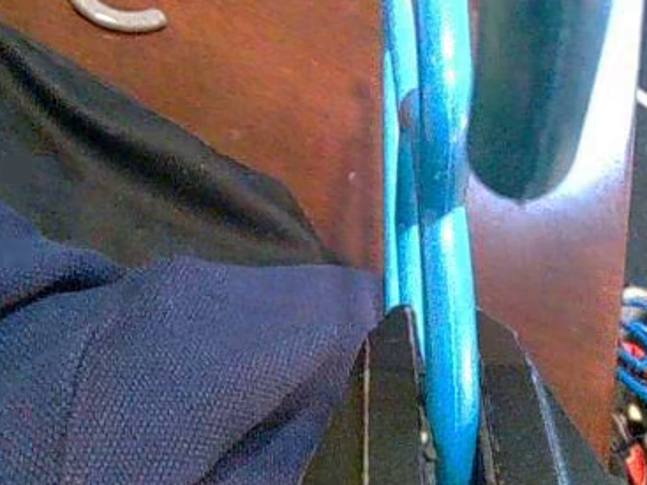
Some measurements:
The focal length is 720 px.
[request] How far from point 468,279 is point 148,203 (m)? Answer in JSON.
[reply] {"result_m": 0.184}
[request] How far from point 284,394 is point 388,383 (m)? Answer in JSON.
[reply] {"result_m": 0.092}
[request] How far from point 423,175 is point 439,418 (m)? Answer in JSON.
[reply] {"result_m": 0.027}
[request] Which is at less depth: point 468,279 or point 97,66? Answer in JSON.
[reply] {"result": "point 468,279"}
